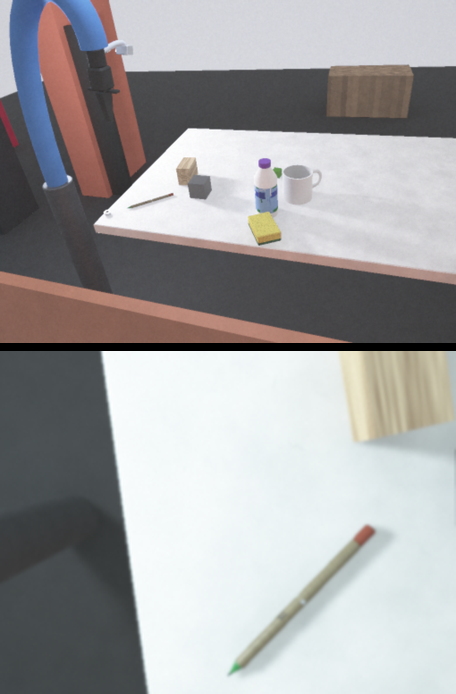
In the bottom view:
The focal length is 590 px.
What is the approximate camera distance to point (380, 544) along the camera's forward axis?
0.389m

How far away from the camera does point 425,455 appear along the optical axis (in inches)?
15.14

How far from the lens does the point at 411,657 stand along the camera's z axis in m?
0.397

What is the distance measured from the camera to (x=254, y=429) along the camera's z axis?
38.2 centimetres

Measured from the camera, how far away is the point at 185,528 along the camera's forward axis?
387mm
